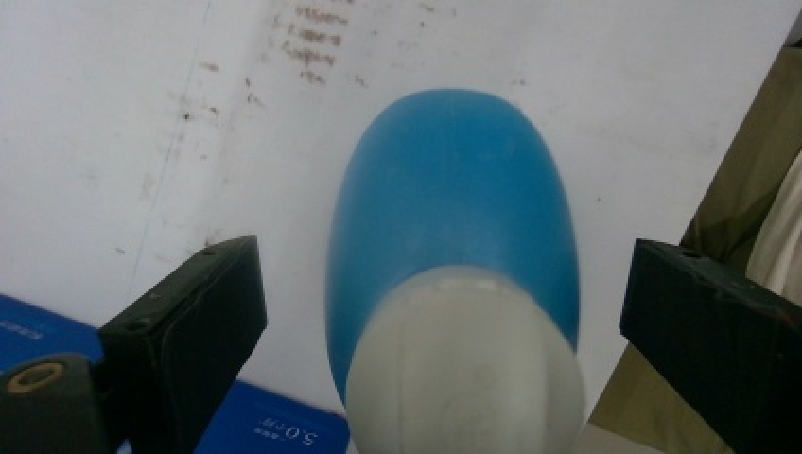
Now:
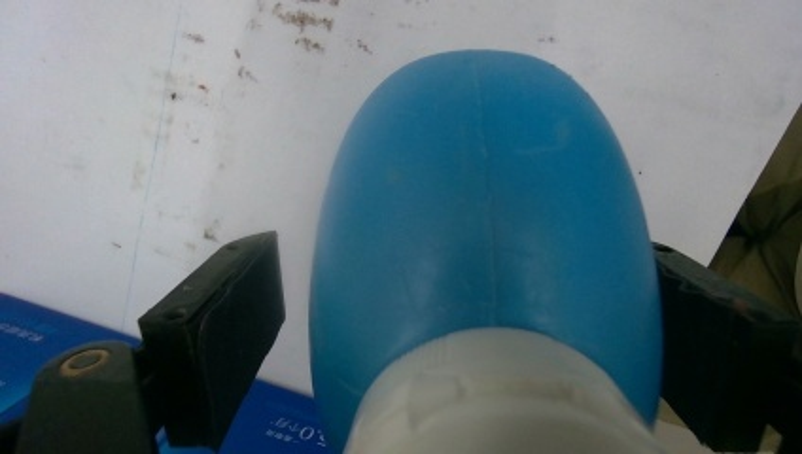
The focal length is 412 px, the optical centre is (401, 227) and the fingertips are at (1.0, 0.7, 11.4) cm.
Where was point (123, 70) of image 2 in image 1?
[142, 92]
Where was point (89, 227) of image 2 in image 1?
[95, 233]
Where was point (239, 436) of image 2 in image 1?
[227, 431]
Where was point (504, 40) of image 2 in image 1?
[482, 82]
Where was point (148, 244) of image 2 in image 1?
[151, 251]
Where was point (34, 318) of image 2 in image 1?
[36, 318]
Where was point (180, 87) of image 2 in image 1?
[193, 109]
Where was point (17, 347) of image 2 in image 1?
[17, 343]
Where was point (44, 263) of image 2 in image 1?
[46, 266]
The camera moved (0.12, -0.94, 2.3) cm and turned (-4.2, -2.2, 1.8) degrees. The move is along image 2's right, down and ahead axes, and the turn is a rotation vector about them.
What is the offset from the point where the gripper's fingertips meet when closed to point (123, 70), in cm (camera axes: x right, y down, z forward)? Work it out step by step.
Match in image 1: (142, 92)
Lens distortion: small
Without the rotation = (142, 92) rotated by (4.2, 2.2, -1.8) degrees = (153, 69)
Disparity in x = 153 − 123 = 30 px
Pixels from centre = 153 − 401 = -248 px
Depth = (focal length × move right − pixels from centre × move ahead) / disparity = (412 × 0.12 − (-248) × 2.3) / 30 = (49.44 − (-570.4)) / 30 = 619.84 / 30 = 20.7 cm
Right of the camera ≈ -14.2 cm
Down from the camera ≈ -7.9 cm
Offset = (right, down, depth) − fingertips = (-14.2, -7.9, 20.7) − (1.0, 0.7, 11.4) = (-15.2, -8.6, 9.3) cm
Would the fingertips close on that exact spot? no
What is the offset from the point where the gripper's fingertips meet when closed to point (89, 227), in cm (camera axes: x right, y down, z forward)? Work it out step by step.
Match in image 1: (95, 233)
Lens distortion: small
Without the rotation = (95, 233) rotated by (4.2, 2.2, -1.8) degrees = (119, 212)
Disparity in x = 119 − 89 = 30 px
Pixels from centre = 119 − 401 = -282 px
Depth = (focal length × move right − pixels from centre × move ahead) / disparity = (412 × 0.12 − (-282) × 2.3) / 30 = (49.44 − (-648.6)) / 30 = 698.04 / 30 = 23.3 cm
Right of the camera ≈ -17.8 cm
Down from the camera ≈ 0.0 cm
Offset = (right, down, depth) − fingertips = (-17.8, 0.0, 23.3) − (1.0, 0.7, 11.4) = (-18.8, -0.7, 11.9) cm
Would the fingertips close on that exact spot? no
